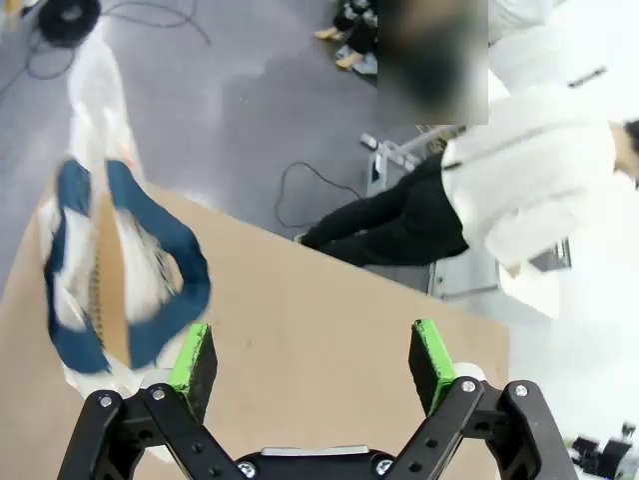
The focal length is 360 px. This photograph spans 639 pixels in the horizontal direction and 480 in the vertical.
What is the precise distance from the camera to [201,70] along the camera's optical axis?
1660mm

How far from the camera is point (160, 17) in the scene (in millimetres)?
1584

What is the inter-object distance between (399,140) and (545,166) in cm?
174.2

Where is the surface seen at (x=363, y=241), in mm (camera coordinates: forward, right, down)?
(1256, 156, -13)

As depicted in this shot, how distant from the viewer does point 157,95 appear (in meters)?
1.495

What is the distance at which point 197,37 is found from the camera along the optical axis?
66.59 inches

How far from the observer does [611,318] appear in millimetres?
1048

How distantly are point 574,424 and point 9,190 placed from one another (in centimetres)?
238.4

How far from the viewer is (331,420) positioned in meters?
0.575

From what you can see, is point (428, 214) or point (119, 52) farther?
point (119, 52)

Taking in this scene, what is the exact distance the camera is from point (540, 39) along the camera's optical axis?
2.047m

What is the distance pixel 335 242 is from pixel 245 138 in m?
0.727

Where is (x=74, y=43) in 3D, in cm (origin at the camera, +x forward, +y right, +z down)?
(126.8, -118.7, -97.6)

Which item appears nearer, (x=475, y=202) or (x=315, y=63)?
(x=475, y=202)

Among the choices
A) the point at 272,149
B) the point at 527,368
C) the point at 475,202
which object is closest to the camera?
the point at 475,202

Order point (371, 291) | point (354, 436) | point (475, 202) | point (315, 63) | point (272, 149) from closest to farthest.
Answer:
point (354, 436), point (371, 291), point (475, 202), point (272, 149), point (315, 63)

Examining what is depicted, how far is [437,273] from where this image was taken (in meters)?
2.123

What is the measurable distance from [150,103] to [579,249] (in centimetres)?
202.2

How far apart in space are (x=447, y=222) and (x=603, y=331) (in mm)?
851

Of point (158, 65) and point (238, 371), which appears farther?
point (158, 65)

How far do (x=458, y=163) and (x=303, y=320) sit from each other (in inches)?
25.00

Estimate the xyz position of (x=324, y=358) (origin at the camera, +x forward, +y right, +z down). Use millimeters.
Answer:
(602, 10, 194)

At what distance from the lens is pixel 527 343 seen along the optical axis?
1406mm
